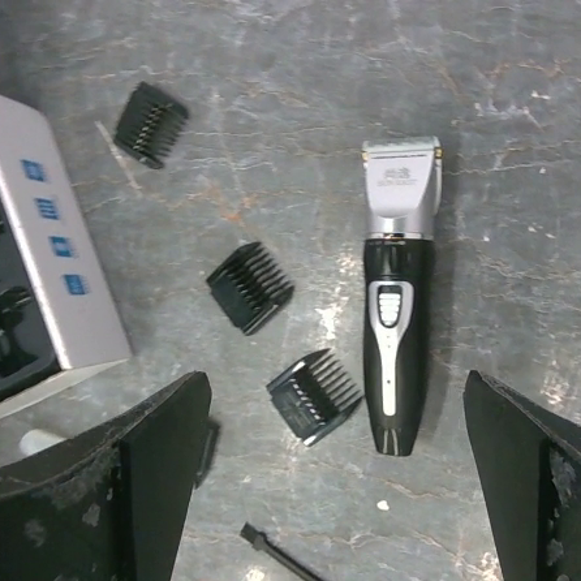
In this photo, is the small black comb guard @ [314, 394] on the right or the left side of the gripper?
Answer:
left
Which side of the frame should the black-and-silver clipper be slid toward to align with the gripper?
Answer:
left
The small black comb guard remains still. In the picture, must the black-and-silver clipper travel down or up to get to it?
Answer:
down
